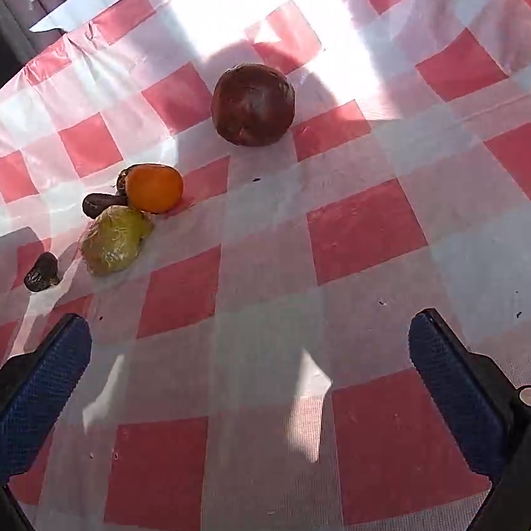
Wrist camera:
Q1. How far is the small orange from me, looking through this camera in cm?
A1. 28.7

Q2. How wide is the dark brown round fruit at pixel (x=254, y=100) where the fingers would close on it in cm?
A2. 6.2

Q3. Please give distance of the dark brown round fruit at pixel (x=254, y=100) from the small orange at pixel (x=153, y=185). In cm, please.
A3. 9.9

